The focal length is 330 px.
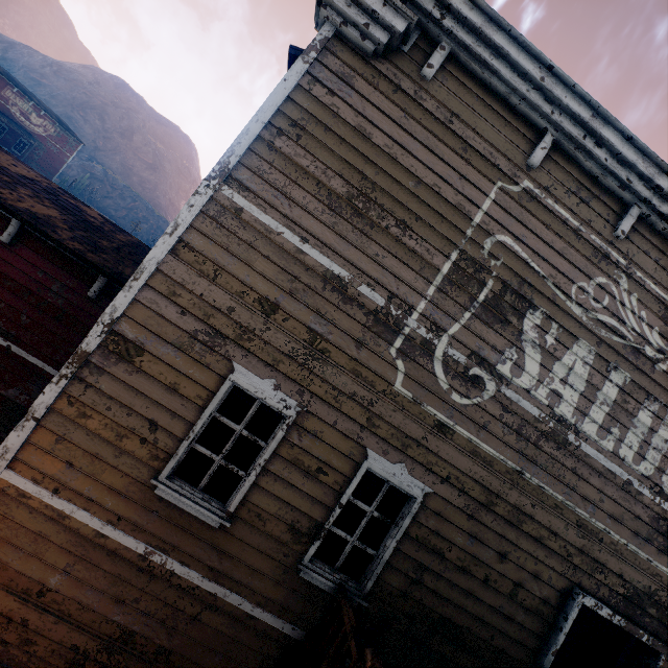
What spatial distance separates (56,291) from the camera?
637cm

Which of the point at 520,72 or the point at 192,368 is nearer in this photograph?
the point at 192,368

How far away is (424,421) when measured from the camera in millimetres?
4430

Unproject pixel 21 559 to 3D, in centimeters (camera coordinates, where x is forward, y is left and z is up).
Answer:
(365, 342, -247)

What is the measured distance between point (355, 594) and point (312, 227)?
4.65m

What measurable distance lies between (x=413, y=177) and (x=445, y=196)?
50 centimetres

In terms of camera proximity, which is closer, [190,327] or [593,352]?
[190,327]

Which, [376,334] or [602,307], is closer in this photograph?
[376,334]

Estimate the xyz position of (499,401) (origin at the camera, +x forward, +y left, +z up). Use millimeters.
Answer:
(4594, -2275, -926)

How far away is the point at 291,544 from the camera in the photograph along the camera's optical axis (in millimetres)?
4105

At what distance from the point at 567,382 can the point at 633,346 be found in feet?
4.09

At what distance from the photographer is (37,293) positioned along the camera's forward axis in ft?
20.7

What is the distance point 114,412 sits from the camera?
3830mm

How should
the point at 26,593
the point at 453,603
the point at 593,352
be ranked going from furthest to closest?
the point at 593,352, the point at 453,603, the point at 26,593

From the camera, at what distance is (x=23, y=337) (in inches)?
247

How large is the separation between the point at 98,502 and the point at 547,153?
24.2ft

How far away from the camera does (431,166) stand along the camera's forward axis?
4520 millimetres

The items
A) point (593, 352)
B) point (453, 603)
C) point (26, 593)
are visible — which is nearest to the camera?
point (26, 593)

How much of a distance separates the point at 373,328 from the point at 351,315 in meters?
0.33

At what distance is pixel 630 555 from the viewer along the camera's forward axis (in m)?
4.89

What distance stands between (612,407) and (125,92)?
102336 millimetres

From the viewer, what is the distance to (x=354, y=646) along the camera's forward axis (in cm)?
327

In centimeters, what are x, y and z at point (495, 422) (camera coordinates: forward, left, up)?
(459, -221, -121)
